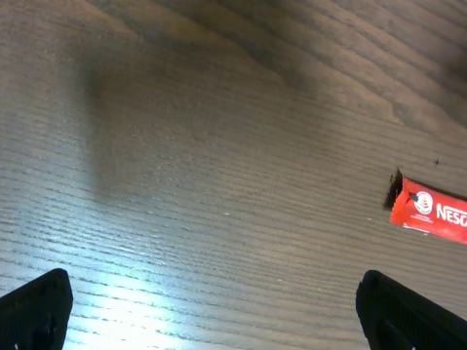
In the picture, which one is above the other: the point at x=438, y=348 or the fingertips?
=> The fingertips.
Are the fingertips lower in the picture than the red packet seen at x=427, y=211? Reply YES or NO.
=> YES.
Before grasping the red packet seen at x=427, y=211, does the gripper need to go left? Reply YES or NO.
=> NO.
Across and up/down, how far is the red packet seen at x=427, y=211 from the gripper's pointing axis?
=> 15.3cm right, 4.8cm down.
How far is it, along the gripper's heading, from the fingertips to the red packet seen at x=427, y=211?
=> Around 11.9cm.
